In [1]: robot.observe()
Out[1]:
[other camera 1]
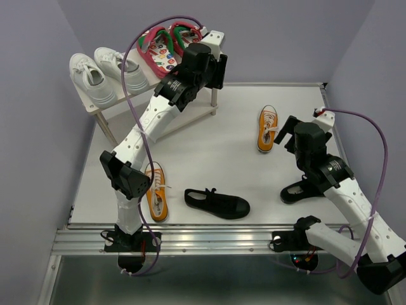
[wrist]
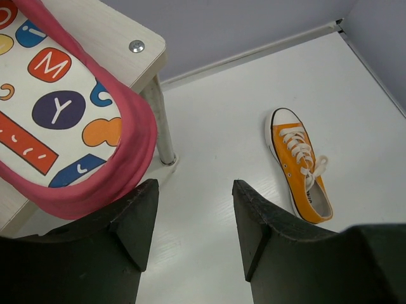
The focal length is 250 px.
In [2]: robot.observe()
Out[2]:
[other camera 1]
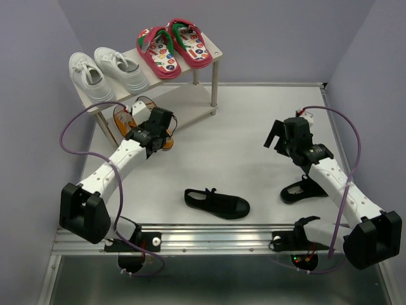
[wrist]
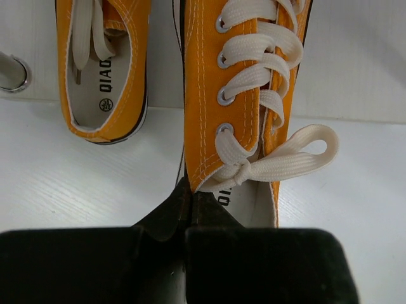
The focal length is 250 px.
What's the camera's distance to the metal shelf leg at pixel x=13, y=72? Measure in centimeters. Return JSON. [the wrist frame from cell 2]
{"answer_cm": 19.2}

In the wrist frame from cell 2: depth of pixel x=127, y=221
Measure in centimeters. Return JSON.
{"answer_cm": 29.2}

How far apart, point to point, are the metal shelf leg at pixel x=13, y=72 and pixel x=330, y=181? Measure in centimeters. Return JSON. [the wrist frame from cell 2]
{"answer_cm": 37.2}

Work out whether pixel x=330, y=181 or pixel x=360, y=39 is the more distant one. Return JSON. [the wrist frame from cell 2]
{"answer": "pixel x=330, y=181"}

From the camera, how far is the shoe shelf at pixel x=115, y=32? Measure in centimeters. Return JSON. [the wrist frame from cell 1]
{"answer_cm": 19.0}

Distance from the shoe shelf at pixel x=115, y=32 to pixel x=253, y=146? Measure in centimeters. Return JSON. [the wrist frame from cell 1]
{"answer_cm": 39.8}

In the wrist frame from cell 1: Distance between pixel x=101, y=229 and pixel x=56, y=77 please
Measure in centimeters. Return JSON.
{"answer_cm": 9.6}

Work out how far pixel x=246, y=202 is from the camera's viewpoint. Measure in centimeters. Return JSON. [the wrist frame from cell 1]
{"answer_cm": 10.1}

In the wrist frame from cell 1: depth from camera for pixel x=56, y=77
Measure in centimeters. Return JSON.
{"answer_cm": 12.9}

